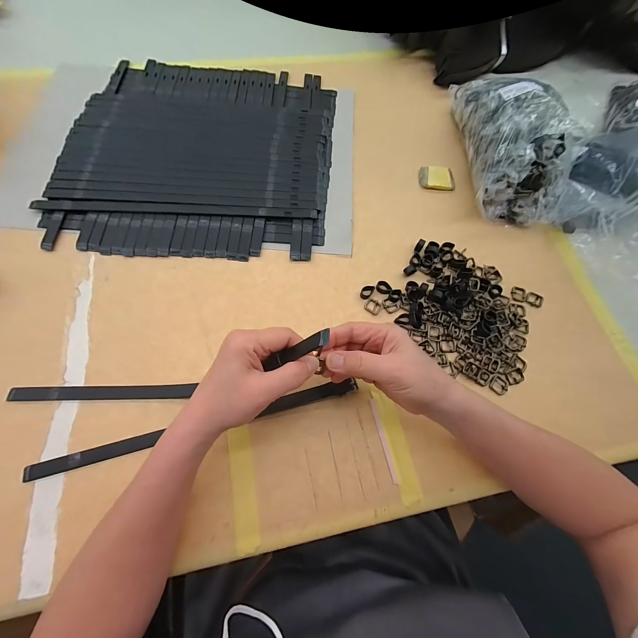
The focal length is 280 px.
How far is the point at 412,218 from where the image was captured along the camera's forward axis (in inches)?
17.58

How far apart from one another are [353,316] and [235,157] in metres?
0.357

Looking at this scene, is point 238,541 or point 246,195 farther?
point 246,195

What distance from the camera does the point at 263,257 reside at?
1.330 feet

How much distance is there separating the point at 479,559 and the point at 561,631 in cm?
16.2

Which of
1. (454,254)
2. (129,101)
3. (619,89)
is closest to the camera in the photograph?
(454,254)

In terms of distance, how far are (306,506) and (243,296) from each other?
262 millimetres

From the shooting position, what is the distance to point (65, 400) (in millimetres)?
320

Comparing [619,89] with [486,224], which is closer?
[486,224]

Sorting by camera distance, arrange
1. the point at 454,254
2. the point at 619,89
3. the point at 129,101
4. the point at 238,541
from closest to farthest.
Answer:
1. the point at 238,541
2. the point at 454,254
3. the point at 129,101
4. the point at 619,89

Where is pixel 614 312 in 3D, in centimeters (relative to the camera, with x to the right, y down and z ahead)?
(44.6, -1.0, 42.0)

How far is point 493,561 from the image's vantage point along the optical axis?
640 mm

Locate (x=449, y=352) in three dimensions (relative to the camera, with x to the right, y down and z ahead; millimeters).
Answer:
(173, 44, 367)

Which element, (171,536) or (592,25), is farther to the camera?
(592,25)

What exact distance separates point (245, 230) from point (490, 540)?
2.835ft

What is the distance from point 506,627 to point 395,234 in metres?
0.428

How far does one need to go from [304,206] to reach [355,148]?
0.169 metres

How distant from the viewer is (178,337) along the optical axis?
354 millimetres

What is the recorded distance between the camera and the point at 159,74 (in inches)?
20.96

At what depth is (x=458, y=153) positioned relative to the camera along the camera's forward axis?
49.4cm

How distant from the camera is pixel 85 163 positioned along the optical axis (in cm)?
43.4

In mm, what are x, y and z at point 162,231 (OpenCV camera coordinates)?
(-228, -127, 404)

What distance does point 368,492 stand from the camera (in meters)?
0.303
